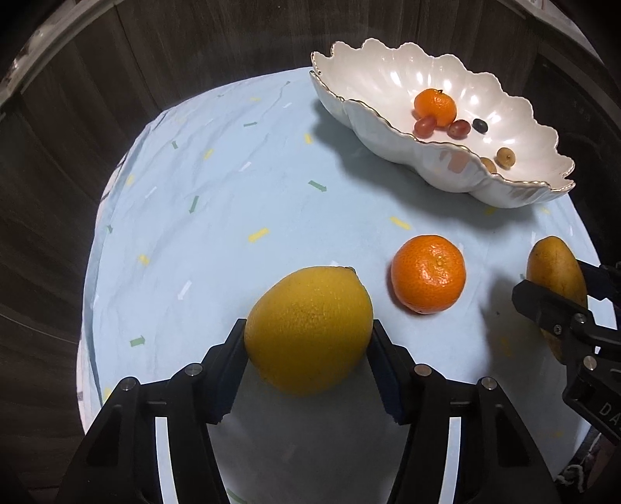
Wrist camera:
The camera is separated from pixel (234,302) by 13.7 centimetres.
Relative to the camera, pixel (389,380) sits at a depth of 7.7 centimetres.
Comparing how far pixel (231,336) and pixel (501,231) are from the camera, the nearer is pixel (231,336).
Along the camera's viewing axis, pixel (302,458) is 9.8 centimetres out.
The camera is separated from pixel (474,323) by 12.3 centimetres.
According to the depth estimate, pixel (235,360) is 8.9 centimetres from the camera.
